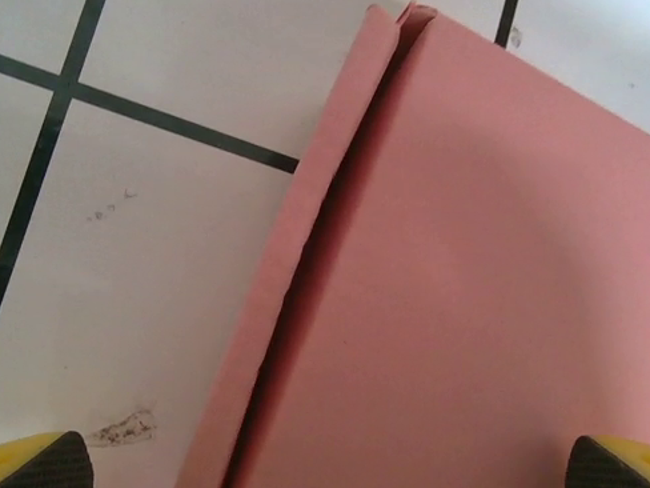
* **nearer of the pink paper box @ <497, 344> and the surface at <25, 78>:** The pink paper box @ <497, 344>
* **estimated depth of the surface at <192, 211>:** 12.4 cm
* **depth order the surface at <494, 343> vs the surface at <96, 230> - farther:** The surface at <96, 230>
